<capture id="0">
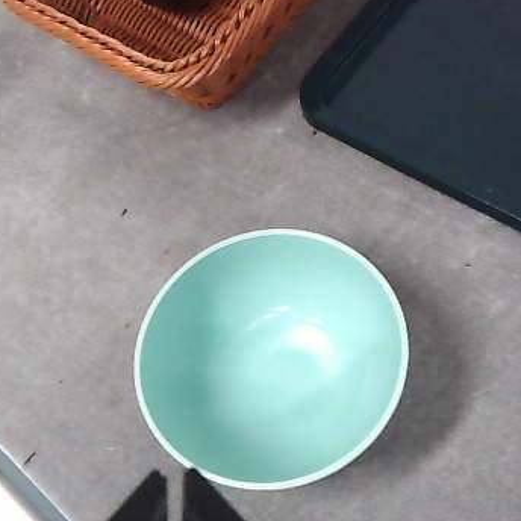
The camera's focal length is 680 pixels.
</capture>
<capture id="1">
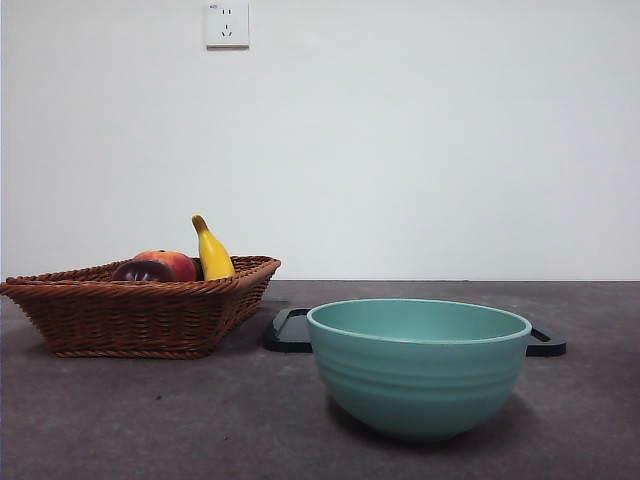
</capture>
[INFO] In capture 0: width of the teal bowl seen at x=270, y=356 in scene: 125 mm
